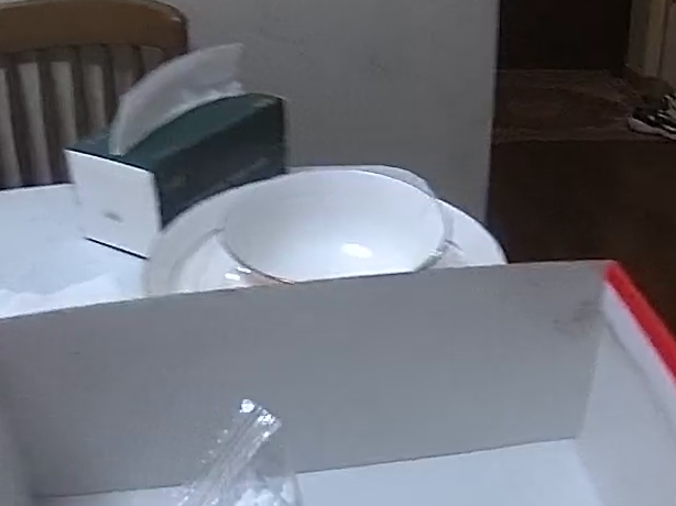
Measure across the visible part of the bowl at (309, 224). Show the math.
Actual span ≈ 11.7 cm
Edge pixels: (223, 233), (445, 213)
Span in pixels = √((445 − 223)² + (233 − 213)²) = 223 px
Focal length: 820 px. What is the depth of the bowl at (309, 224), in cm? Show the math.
Depth = focal length × actual span ÷ span in pixels = 820 × 11.7 ÷ 223 = 43.0 cm
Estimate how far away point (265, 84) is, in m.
1.276
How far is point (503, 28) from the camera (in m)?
2.761
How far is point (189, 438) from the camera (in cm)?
37.8
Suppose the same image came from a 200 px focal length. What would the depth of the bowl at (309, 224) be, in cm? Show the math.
Depth = focal length × actual span ÷ span in pixels = 200 × 11.7 ÷ 223 = 10.5 cm
